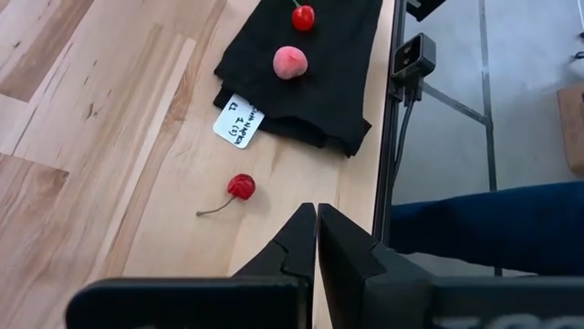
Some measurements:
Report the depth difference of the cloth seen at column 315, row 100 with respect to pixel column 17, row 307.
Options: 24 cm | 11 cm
11 cm
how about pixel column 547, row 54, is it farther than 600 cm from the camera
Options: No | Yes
No
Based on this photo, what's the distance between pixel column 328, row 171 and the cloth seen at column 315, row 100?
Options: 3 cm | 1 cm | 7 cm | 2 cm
7 cm
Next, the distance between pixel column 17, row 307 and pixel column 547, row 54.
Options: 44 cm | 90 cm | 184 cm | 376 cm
376 cm
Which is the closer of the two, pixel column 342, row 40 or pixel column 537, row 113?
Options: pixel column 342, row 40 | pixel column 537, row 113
pixel column 342, row 40
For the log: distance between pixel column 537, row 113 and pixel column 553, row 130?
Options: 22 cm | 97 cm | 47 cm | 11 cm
22 cm
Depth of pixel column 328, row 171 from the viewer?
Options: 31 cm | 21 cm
31 cm
